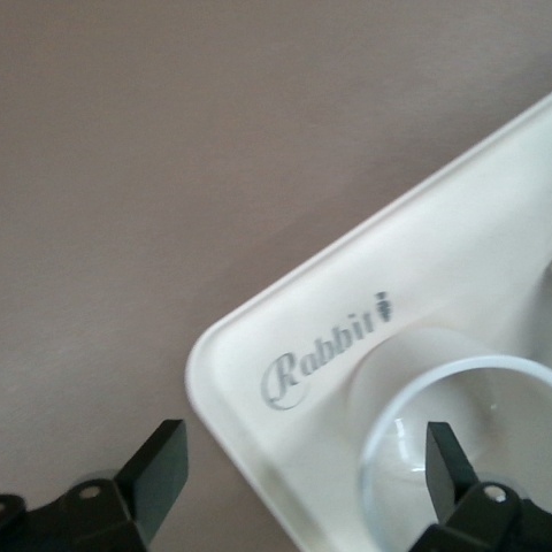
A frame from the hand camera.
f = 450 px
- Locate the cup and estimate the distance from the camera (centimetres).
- (485, 444), 25 cm
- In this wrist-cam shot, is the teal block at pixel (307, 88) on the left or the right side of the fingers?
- Can't see any teal block
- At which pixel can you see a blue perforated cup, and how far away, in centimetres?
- Not in the image
